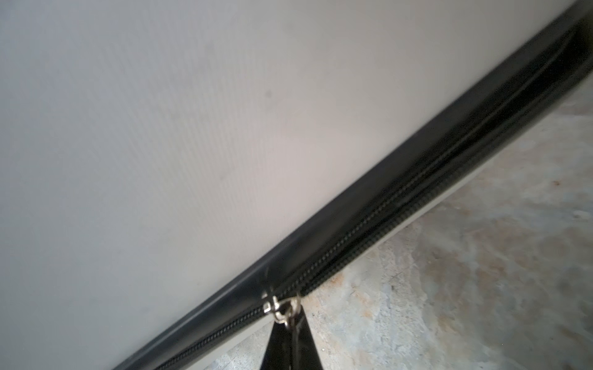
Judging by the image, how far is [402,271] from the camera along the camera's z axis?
165 millimetres

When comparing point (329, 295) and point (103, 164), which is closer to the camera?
point (103, 164)

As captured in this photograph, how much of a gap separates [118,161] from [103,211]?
13mm

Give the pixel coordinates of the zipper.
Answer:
[417,192]

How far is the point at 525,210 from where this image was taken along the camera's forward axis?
140 mm

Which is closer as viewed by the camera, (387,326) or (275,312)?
(275,312)

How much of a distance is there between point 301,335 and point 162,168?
2.49 inches

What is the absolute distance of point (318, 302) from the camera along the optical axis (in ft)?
0.62

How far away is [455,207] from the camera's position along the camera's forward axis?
0.16 m

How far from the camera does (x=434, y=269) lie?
15.5 centimetres

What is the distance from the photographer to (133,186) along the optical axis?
0.05 m

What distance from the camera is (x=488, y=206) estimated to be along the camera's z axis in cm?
15.0

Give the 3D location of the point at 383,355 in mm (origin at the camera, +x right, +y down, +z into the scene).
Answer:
(74, 110, 155)

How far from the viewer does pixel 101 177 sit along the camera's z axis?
0.156ft

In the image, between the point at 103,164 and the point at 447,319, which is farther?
the point at 447,319

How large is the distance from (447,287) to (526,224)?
0.06 metres

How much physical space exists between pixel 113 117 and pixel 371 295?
189 millimetres

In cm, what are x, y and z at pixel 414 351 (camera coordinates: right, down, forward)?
(9.2, 10.2, 14.8)
